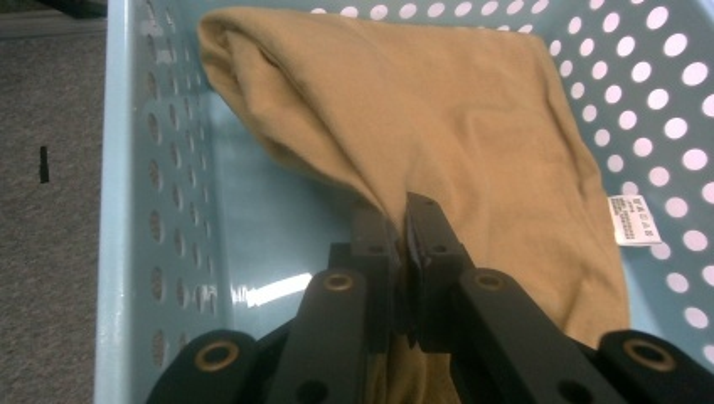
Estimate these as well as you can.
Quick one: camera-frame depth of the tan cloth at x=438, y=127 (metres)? 0.170 m.
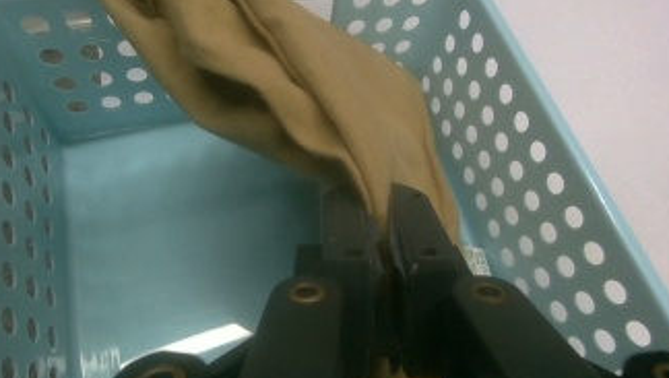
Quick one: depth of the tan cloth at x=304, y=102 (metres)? 0.100 m.
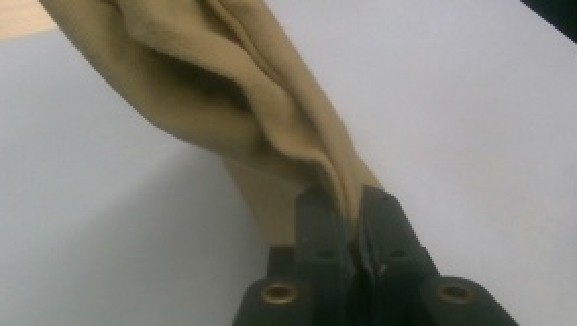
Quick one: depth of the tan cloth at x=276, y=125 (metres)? 0.101 m.
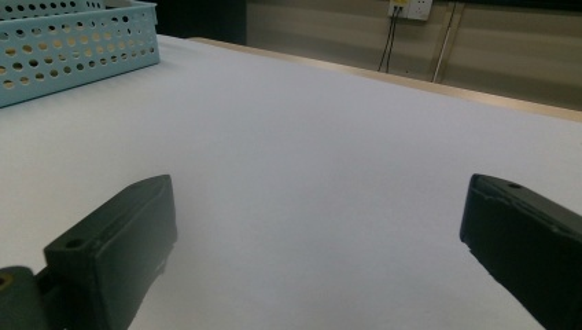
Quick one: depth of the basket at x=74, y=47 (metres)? 0.358 m.
